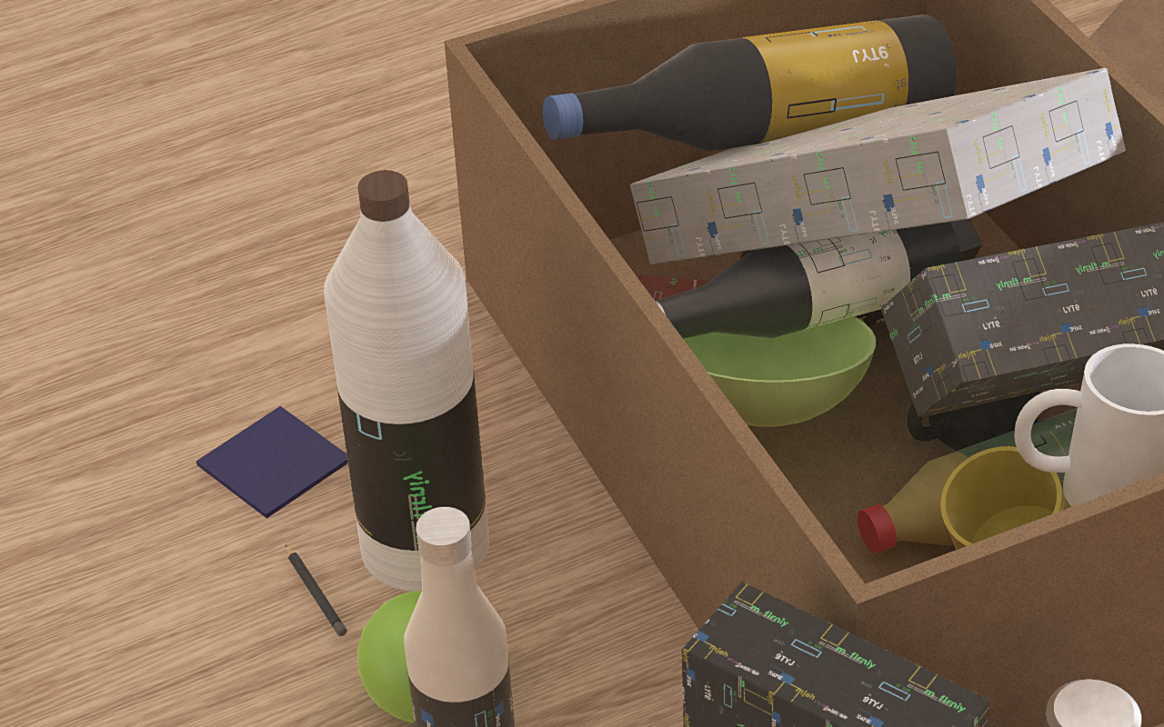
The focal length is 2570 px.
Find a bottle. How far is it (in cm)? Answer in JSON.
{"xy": [404, 382], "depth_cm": 159.0}
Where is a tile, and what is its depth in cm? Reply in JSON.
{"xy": [273, 462], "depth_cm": 181.0}
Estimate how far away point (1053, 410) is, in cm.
181.9
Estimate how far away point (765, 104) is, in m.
1.780
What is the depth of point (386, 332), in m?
1.562
